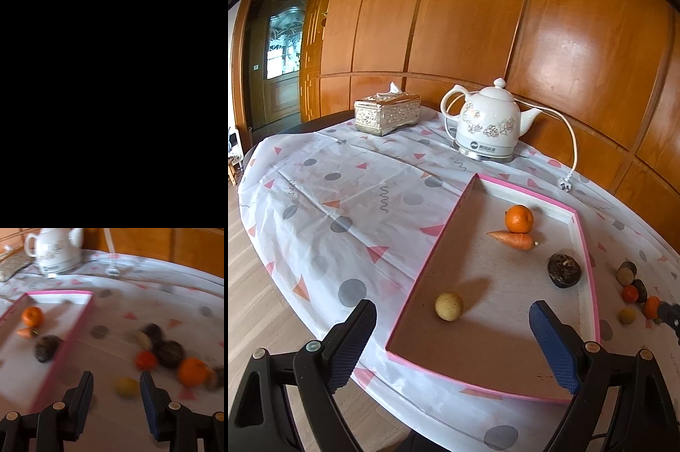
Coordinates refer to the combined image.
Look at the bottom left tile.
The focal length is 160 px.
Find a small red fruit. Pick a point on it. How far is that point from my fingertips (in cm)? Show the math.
Where the fingertips would meet: pixel (117, 376), depth ≈ 12.9 cm
Small red fruit: pixel (145, 360), depth ≈ 20.2 cm
Forward = object depth − fingertip depth = 20.2 − 12.9 = 7.3 cm
Right of the fingertips ≈ 3.7 cm
Down from the fingertips ≈ -0.1 cm
Distance = √(forward² + right² + down²) = √(7.3² + 3.7² + (-0.1)²) = 8.2 cm
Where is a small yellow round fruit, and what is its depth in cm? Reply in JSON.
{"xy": [126, 386], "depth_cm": 17.9}
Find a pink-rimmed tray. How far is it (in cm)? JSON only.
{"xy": [75, 330], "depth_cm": 24.3}
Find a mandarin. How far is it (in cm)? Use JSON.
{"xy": [192, 372], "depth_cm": 17.6}
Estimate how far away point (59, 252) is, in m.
0.404
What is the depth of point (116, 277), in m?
0.406
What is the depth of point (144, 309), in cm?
30.3
